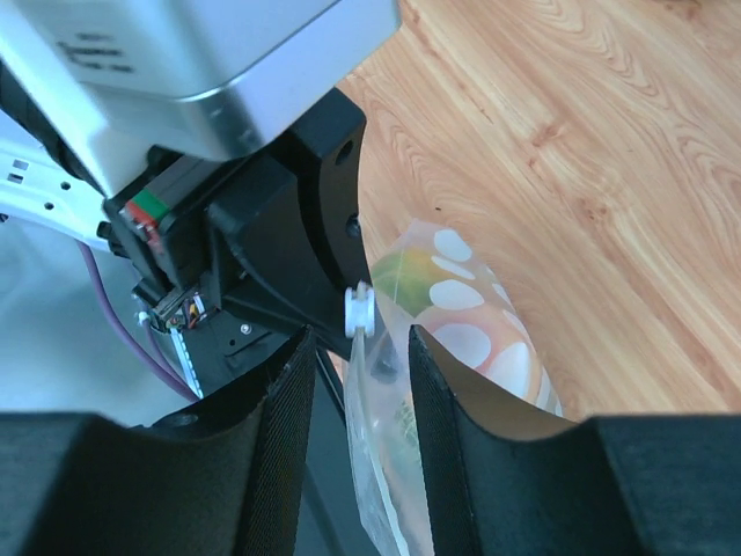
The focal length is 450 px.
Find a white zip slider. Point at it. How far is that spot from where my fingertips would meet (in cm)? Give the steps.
Where the fingertips would meet: pixel (362, 337), depth: about 14.9 cm
White zip slider: pixel (359, 300), depth: about 15.5 cm
Ahead = object depth - fingertip depth = 15.5 - 14.9 = 0.6 cm
Right of the fingertips: about -0.1 cm
Down from the fingertips: about -1.2 cm
Distance = sqrt(ahead^2 + right^2 + down^2) = sqrt(0.6^2 + (-0.1)^2 + (-1.2)^2) = 1.3 cm
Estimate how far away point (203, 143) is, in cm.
6.3
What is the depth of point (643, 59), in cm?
41.9
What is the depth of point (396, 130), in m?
0.470
